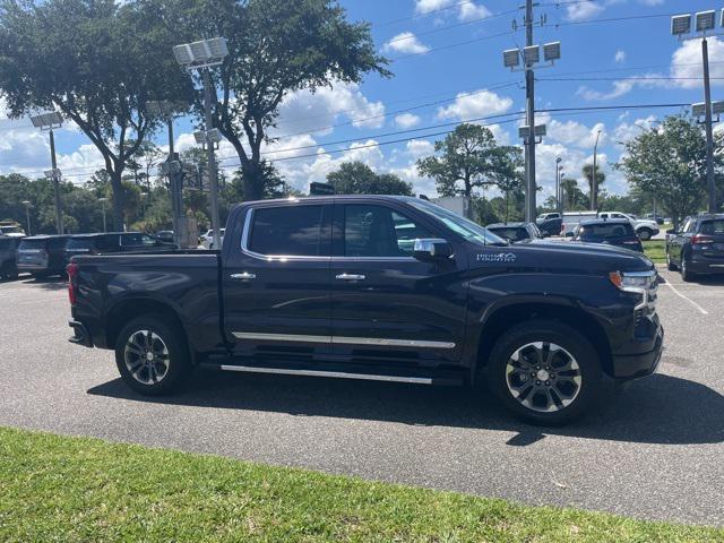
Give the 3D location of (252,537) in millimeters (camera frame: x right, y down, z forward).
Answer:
(-553, 1351, 2971)

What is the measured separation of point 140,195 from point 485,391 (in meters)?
68.0

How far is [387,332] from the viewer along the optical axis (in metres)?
5.02

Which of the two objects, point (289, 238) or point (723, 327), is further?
point (723, 327)

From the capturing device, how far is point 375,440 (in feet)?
14.8

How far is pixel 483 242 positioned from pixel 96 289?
394cm

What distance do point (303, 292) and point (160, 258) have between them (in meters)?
1.62

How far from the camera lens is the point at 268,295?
211 inches

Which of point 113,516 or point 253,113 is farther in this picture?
point 253,113

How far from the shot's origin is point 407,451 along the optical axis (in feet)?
14.0

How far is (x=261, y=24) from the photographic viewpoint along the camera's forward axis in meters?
26.3

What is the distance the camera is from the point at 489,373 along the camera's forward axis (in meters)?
4.86

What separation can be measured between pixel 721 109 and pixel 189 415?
2332 cm

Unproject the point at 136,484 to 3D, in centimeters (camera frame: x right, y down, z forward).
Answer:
(-137, 129, 355)

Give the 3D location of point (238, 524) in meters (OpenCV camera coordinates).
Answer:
(-0.65, 1.34, 3.10)

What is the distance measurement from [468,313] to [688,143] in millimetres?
24519

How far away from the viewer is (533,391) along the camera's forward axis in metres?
4.72

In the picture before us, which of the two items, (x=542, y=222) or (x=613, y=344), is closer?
(x=613, y=344)

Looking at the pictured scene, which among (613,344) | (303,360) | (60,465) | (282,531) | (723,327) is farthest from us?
(723,327)

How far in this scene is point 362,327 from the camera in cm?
509

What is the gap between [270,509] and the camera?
3.23 meters

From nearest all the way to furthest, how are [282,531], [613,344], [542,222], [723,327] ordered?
[282,531] < [613,344] < [723,327] < [542,222]

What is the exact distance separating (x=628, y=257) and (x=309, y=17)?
25.4m
